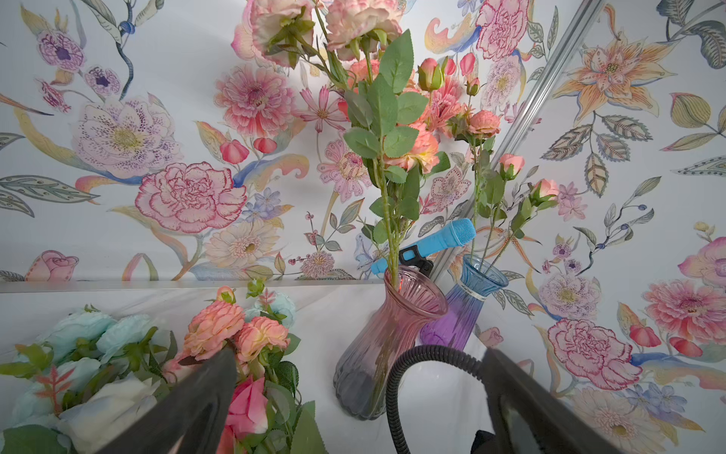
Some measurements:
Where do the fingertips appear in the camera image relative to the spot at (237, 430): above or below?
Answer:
The fingertips appear above the spot at (237, 430) in the camera image.
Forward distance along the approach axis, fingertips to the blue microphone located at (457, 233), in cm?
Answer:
About 35.1cm along the axis.
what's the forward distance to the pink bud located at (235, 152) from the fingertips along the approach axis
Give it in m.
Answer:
Looks like 0.379m.
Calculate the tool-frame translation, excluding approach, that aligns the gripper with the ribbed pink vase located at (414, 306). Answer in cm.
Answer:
It's 6.9cm to the right and 14.5cm down in the gripper's frame.
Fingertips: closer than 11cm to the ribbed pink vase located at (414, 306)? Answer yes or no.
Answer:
no
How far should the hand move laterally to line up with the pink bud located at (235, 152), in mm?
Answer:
Approximately 213mm to the left.
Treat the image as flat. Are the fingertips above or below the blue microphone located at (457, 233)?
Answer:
The fingertips appear below the blue microphone located at (457, 233) in the image.
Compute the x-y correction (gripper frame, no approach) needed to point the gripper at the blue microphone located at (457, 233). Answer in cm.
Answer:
The sideways and vertical offset from the gripper's axis to the blue microphone located at (457, 233) is 18.3cm to the right and 14.6cm down.
